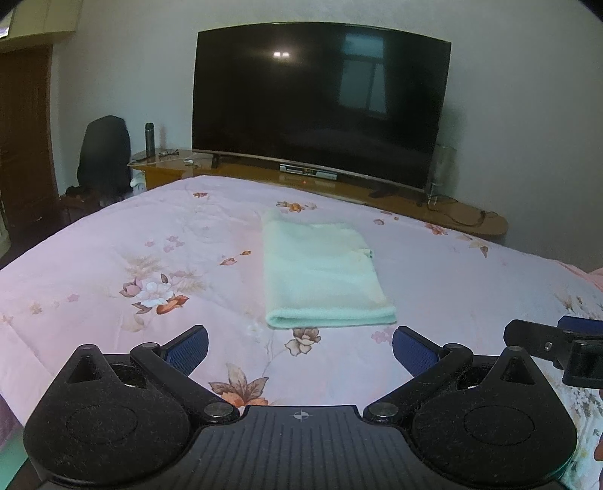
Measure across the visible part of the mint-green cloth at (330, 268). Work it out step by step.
True size ≈ 17.5 cm
Opposite edges: (263, 271), (374, 267)
Apparent size = √((374 - 263)² + (271 - 267)²) = 111 px
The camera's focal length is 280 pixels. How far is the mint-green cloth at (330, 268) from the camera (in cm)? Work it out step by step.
Depth = focal length · true size / apparent size = 280 · 17.5 / 111 = 44.1 cm
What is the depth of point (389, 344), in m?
0.338
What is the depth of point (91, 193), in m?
1.748
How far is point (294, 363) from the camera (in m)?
0.306
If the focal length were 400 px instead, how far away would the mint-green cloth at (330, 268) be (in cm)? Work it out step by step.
Depth = focal length · true size / apparent size = 400 · 17.5 / 111 = 63.1 cm
